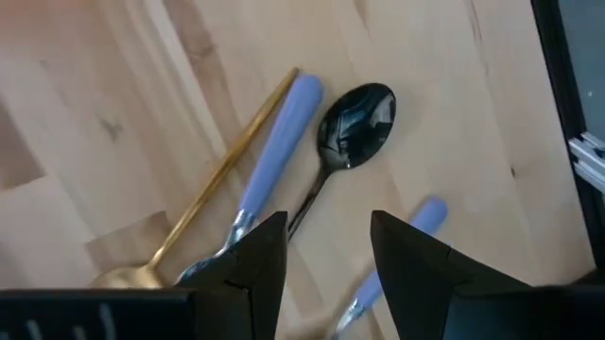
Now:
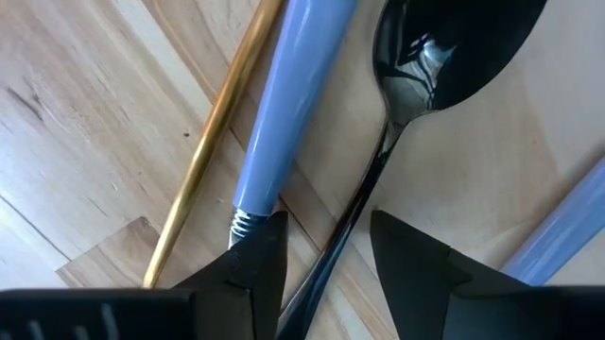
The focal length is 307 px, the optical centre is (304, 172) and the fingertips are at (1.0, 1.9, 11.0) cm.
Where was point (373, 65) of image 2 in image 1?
[316, 141]
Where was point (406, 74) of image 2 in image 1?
[331, 148]
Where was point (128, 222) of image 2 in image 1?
[152, 213]
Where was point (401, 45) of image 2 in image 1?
[330, 134]
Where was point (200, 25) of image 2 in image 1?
[229, 107]
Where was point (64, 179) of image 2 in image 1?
[119, 179]
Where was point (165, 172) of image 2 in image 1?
[189, 183]
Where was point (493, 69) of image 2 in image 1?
[374, 149]
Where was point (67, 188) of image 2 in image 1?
[118, 184]
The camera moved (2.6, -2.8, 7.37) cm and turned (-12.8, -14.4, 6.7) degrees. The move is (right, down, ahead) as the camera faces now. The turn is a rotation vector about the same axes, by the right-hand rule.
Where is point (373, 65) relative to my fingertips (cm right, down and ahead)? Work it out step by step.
In image 1: (316, 141)
Lens distortion: small
Without the rotation = (316, 141) rotated by (12.8, 14.4, -6.7) degrees = (390, 60)
Shift in x = 390 - 373 = 17 px
Pixels from centre = 390 - 304 = 86 px
Depth = (focal length * move right - pixels from centre * move ahead) / shift = (307 * 2.6 - 86 * 7.37) / 17 = (798.2 - 633.82) / 17 = 164.38 / 17 = 9.7 cm
Right of the camera = (x - centre x) * depth / focal length = (373 - 304) * 9.7 / 307 = 2.2 cm
Down from the camera = (y - centre y) * depth / focal length = (65 - 172) * 9.7 / 307 = -3.4 cm
Offset = (right, down, depth) - fingertips = (2.2, -3.4, 9.7) - (1.0, 1.9, 11.0) = (1.2, -5.3, -1.3) cm
If I closed now, would that point be between the fingertips? no
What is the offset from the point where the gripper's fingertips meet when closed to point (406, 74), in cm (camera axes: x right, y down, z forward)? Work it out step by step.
In image 1: (331, 148)
Lens distortion: small
Without the rotation = (331, 148) rotated by (12.8, 14.4, -6.7) degrees = (408, 65)
Shift in y = 65 - 74 = -9 px, too small to triangulate
Estimated depth ~ 9.3 cm
Right of the camera = (x - centre x) * depth / focal length = (406 - 304) * 9.3 / 307 = 3.1 cm
Down from the camera = (y - centre y) * depth / focal length = (74 - 172) * 9.3 / 307 = -3.0 cm
Offset = (right, down, depth) - fingertips = (3.1, -3.0, 9.3) - (1.0, 1.9, 11.0) = (2.1, -4.9, -1.7) cm
If I closed now, would that point be between the fingertips? no
